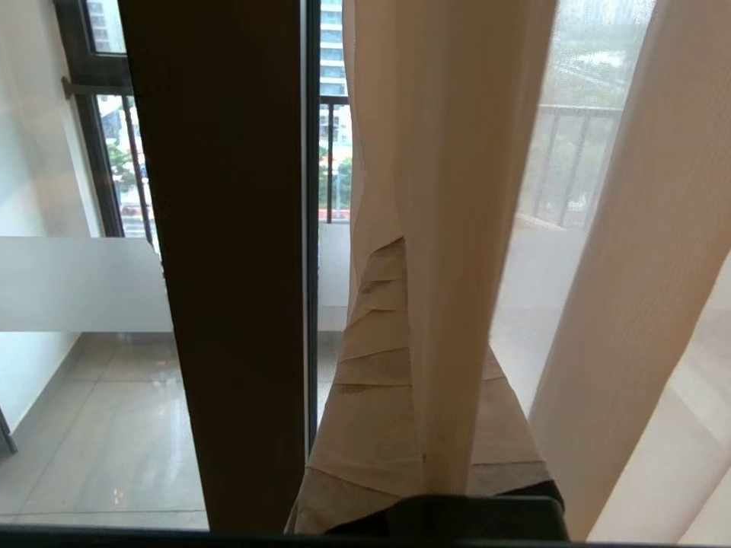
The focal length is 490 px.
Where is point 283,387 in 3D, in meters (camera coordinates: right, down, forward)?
(-0.068, 0.096, 0.415)

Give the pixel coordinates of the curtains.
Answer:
(442,229)

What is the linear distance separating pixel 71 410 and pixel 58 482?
299 millimetres

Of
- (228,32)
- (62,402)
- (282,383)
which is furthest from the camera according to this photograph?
(62,402)

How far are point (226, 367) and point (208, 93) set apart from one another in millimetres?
206

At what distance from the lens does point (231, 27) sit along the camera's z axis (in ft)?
0.951

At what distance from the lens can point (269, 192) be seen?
1.096ft

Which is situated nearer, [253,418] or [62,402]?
[253,418]

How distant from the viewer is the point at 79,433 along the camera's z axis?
1689 mm

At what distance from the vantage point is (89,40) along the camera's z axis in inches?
66.66

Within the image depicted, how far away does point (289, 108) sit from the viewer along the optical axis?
1.020 ft

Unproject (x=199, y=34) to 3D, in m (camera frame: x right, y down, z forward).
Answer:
(-0.096, -0.140, 0.289)

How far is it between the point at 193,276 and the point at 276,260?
0.194 feet

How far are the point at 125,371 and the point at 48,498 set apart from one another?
1.783 feet

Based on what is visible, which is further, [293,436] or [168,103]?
[293,436]

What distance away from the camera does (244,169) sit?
1.065ft

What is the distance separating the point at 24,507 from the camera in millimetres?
1458

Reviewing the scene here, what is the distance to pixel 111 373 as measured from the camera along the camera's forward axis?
1.930 m
